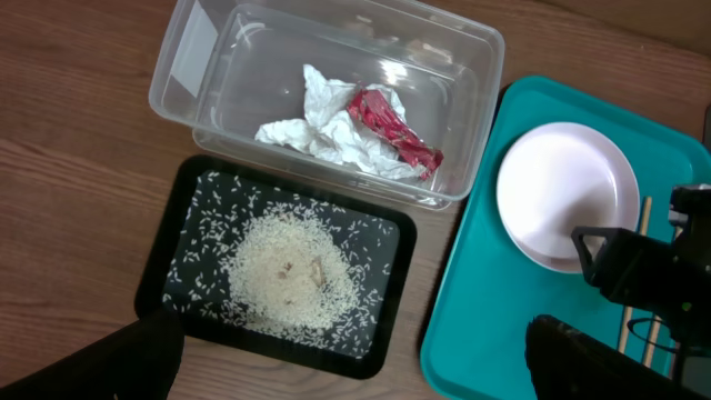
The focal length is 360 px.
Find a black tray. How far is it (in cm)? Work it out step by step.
Position in the image: (334, 361)
Edge pixels: (157, 233), (397, 303)
Span in the image = √((397 − 157)² + (303 − 233)²) = 250 px
Real span ≈ 28.7 cm
Depth = focal length × real span ÷ span in the image = 360 × 28.7 ÷ 250 = 41.3 cm
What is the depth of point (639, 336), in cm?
45.5
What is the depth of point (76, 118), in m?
0.420
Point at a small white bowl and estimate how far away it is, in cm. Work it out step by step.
Position in the image: (567, 185)
Edge pixels: (511, 236), (619, 150)
Span in the image = √((619 − 511)² + (236 − 150)²) = 138 px
Real span ≈ 18.0 cm
Depth = focal length × real span ÷ span in the image = 360 × 18.0 ÷ 138 = 47.0 cm
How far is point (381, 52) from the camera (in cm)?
45.3
